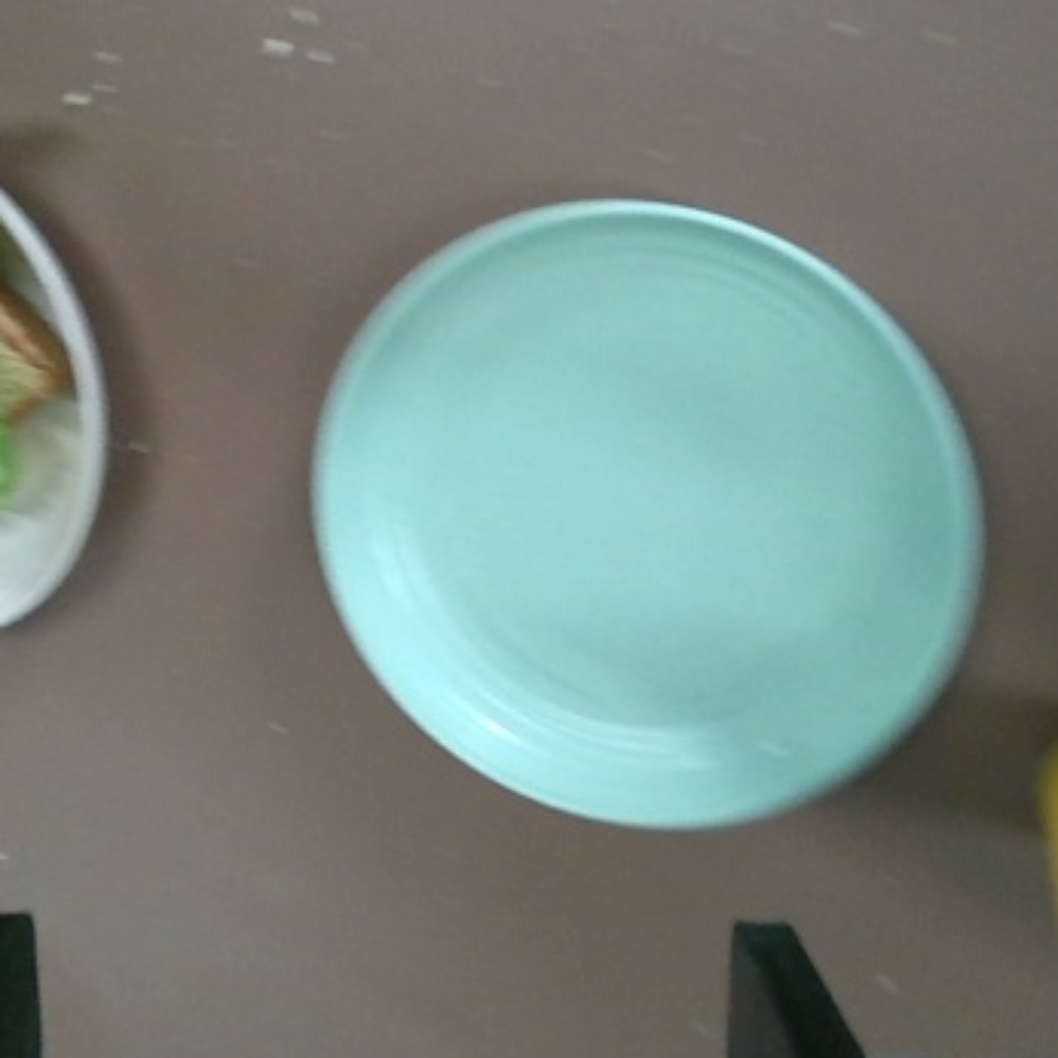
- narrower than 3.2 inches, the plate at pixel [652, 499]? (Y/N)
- N.
